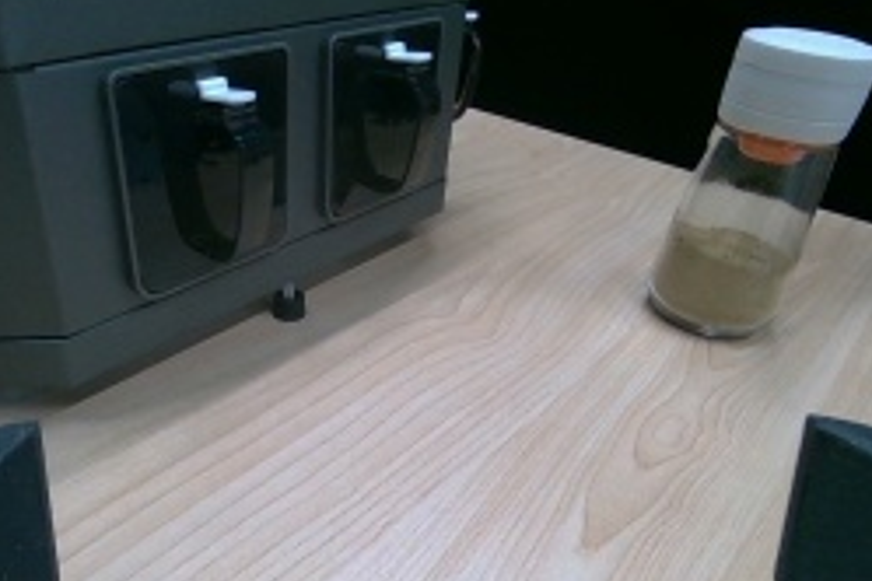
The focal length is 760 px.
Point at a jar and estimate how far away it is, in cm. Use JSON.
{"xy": [761, 180], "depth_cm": 35.5}
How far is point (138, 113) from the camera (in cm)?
27.0
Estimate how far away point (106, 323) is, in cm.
29.8
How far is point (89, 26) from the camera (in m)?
0.245
